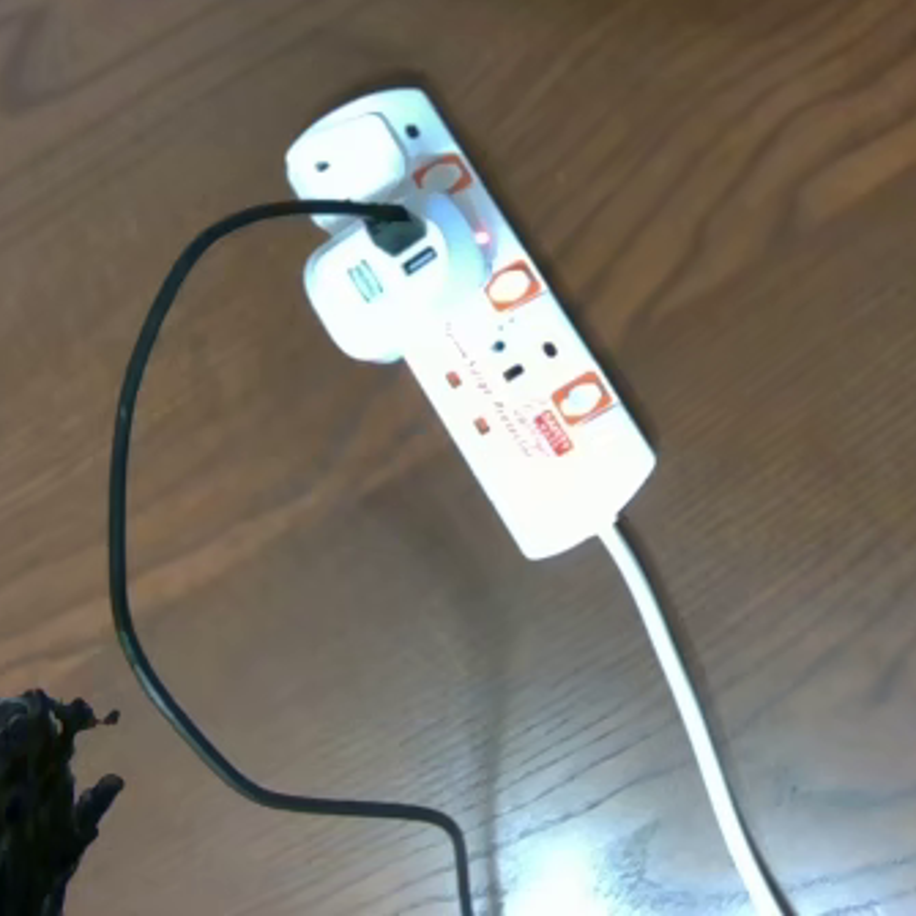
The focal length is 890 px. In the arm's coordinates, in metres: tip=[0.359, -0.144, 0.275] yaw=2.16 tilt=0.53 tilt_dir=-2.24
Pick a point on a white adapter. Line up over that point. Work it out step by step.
White adapter: at (427, 291)
Where the gripper would land: (599, 553)
Error right in the picture ≈ -0.062 m
Error up in the picture ≈ 0.100 m
Picture right, in the arm's axes = (cos(yaw), sin(yaw)) = (cos(2.16), sin(2.16)) = (-0.556, 0.831)
Picture up, in the arm's axes = (-sin(yaw), cos(yaw)) = (-0.831, -0.556)
Move = error right * picture right + error up * picture up = -0.062 * (-0.556, 0.831) + 0.100 * (-0.831, -0.556) = (-0.049, -0.107) m
Goal = tip + move = (0.359, -0.144) + (-0.049, -0.107) = (0.310, -0.251) m
Distance to move = sqrt((-0.049)^2 + (-0.107)^2) = 0.118 m
Lined up before moving (within 0.02 m)? 0.118 >= 0.02, so no
